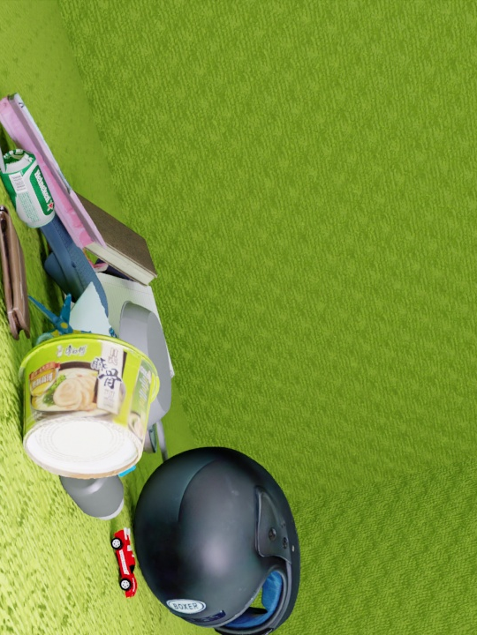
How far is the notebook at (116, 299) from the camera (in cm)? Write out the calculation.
Endpoints: (97, 272), (172, 376)
Actual span ≈ 21.4 cm
Span in the image = √((172 − 97)² + (376 − 272)²) = 128 px
Focal length ≈ 810 px
Depth = focal length × actual span ÷ span in the image = 810 × 21.4 ÷ 128 = 135.4 cm
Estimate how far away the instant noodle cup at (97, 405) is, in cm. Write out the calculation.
Endpoints: (89, 333), (89, 478)
Actual span ≈ 14.8 cm
Span in the image = 478 − 333 = 145 px
Depth = focal length × actual span ÷ span in the image = 810 × 14.8 ÷ 145 = 82.7 cm
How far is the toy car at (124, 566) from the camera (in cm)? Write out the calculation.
Endpoints: (119, 529), (131, 597)
Actual span ≈ 9.4 cm
Span in the image = √((131 − 119)² + (597 − 529)²) = 69 px
Depth = focal length × actual span ÷ span in the image = 810 × 9.4 ÷ 69 = 110.3 cm
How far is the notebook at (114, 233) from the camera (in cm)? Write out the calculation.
Endpoints: (79, 194), (149, 283)
Actual span ≈ 20.0 cm
Span in the image = √((149 − 79)² + (283 − 194)²) = 113 px
Depth = focal length × actual span ÷ span in the image = 810 × 20.0 ÷ 113 = 143.4 cm
